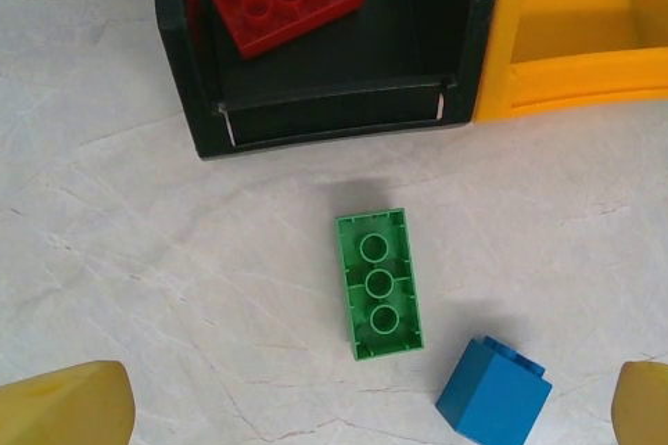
Taking the top-left corner as the origin, which would have the maximum y pixel coordinate, the small green studded plastic brick seen at x=374, y=252 or the blue brick seen at x=495, y=393? the blue brick
In a mirror-image copy of this photo, is the small green studded plastic brick seen at x=374, y=252 to the left or right of the blue brick seen at x=495, y=393? right
To widen the gap between the small green studded plastic brick seen at x=374, y=252 and the blue brick seen at x=495, y=393, which way in the picture should the small green studded plastic brick seen at x=374, y=252 be slid, left or right? left
